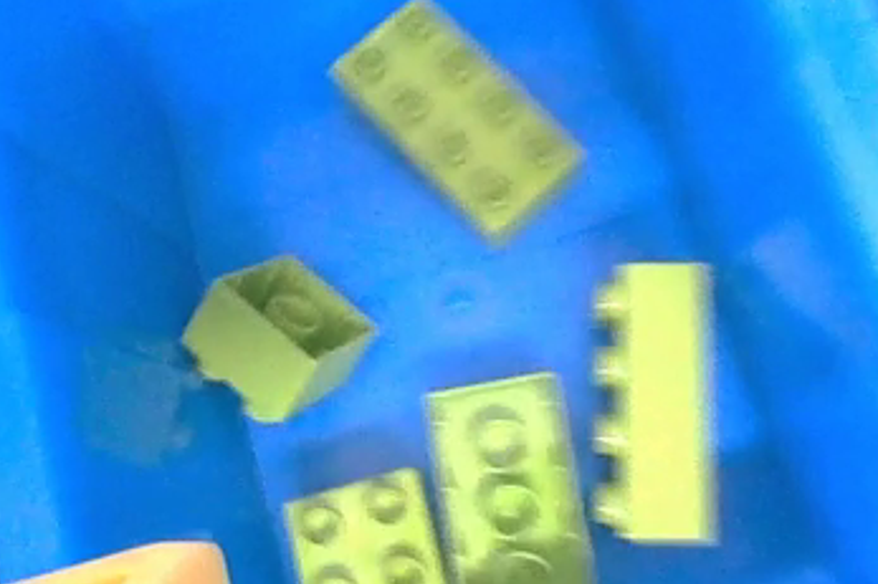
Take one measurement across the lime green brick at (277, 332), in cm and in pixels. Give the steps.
True span ≈ 3.5 cm
Edge pixels: (230, 384), (323, 284)
Span in the image = √((323 − 230)² + (384 − 284)²) = 137 px
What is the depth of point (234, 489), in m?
0.231
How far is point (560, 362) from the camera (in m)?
0.262
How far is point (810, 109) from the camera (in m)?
0.166
